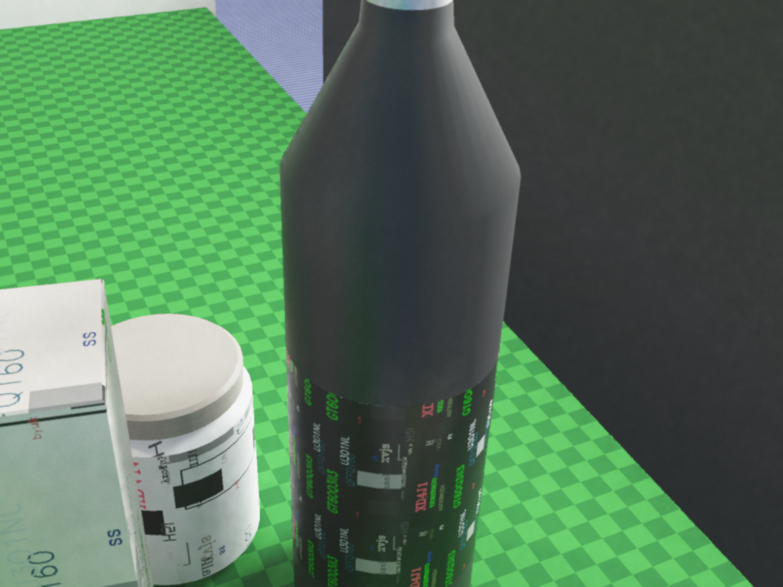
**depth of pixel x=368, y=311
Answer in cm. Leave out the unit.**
33.4

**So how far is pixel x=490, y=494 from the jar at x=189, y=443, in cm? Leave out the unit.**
18.7

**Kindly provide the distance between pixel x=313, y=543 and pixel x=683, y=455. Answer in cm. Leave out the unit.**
46.1

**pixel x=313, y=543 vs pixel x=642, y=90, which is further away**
pixel x=642, y=90

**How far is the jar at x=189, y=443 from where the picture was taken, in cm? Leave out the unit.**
42.5

